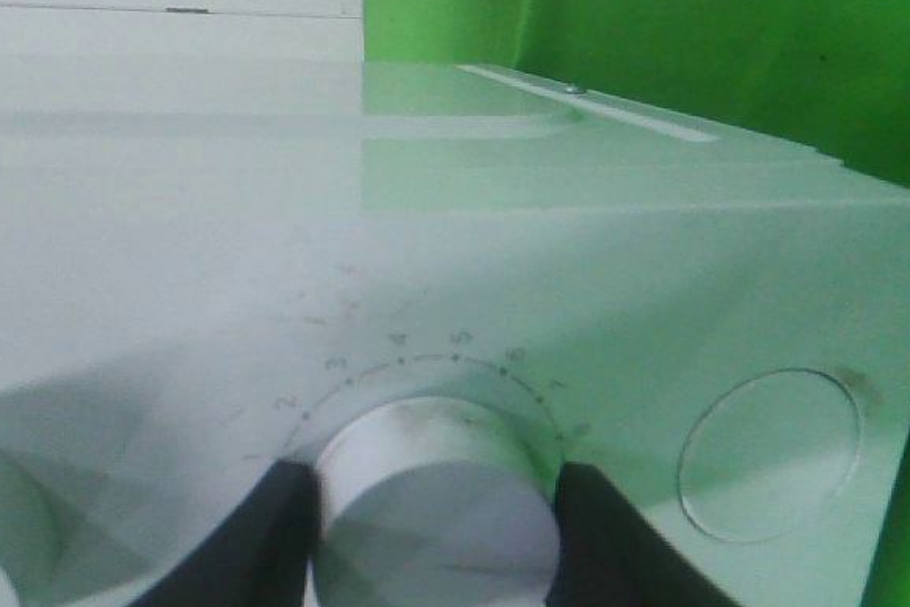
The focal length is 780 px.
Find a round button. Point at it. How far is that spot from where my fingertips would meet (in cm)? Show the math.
Where the fingertips would meet: at (430, 529), depth ≈ 12.0 cm
Round button: at (771, 454), depth ≈ 13.1 cm
Ahead = object depth - fingertip depth = 13.1 - 12.0 = 1.1 cm
Right of the fingertips ≈ 5.7 cm
Down from the fingertips ≈ -1.0 cm
Total distance = √(ahead² + right² + down²) = √(1.1² + 5.7² + (-1.0)²) = 5.9 cm
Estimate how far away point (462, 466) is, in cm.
10.5
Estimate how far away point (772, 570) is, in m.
0.141
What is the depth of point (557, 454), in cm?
12.5
